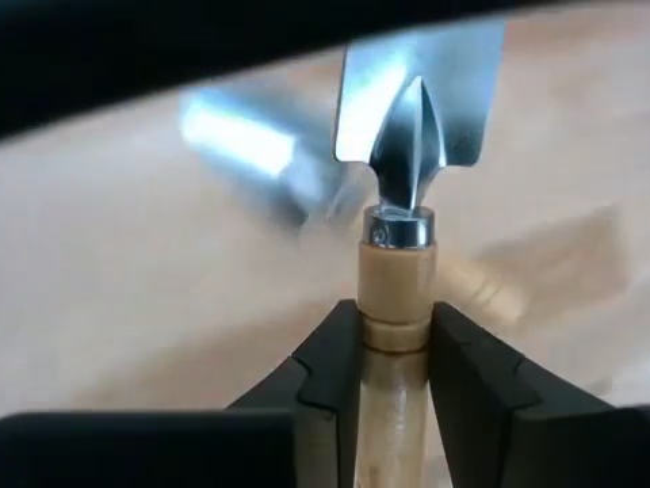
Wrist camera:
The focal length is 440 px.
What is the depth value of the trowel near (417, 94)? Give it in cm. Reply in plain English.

The z-distance from the camera to the trowel near (417, 94) is 8.4 cm.

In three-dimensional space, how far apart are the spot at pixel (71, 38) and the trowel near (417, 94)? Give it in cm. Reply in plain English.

A string stretched from the spot at pixel (71, 38) to the trowel near (417, 94) would measure 16.0 cm.

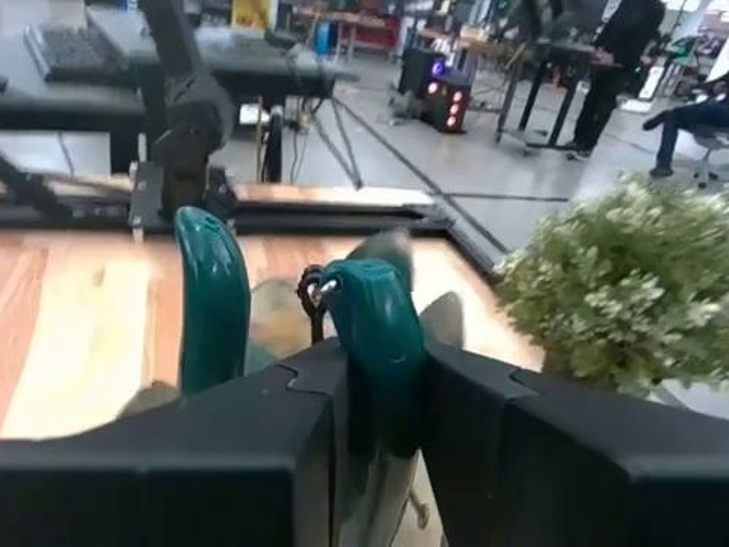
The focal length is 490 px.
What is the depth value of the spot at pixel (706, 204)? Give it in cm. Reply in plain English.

The z-distance from the camera to the spot at pixel (706, 204) is 33.0 cm.

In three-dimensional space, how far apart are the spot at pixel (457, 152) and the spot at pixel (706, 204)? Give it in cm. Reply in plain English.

A string stretched from the spot at pixel (457, 152) to the spot at pixel (706, 204) would measure 460.4 cm.

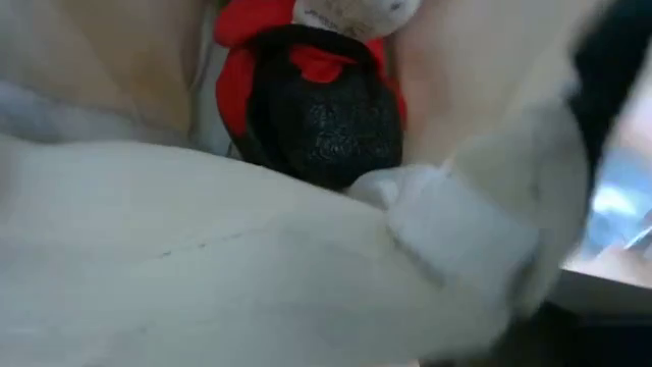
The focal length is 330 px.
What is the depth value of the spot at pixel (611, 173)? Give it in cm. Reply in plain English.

The z-distance from the camera to the spot at pixel (611, 173) is 15.9 cm.

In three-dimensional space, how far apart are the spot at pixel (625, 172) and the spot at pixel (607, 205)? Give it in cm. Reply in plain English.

A string stretched from the spot at pixel (625, 172) to the spot at pixel (607, 205) would measure 1.8 cm.

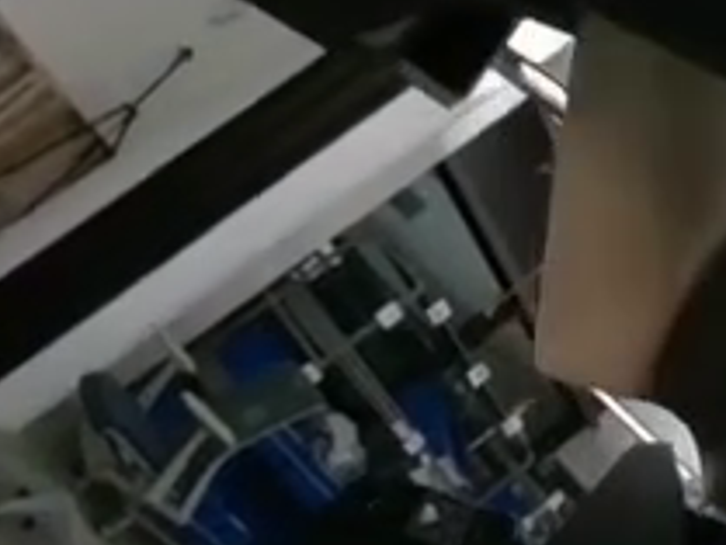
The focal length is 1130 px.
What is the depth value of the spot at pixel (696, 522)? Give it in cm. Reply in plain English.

The z-distance from the camera to the spot at pixel (696, 522) is 9.1 cm.

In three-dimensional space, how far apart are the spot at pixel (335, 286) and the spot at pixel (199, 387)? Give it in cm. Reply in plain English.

A string stretched from the spot at pixel (335, 286) to the spot at pixel (199, 387) would measure 56.4 cm.

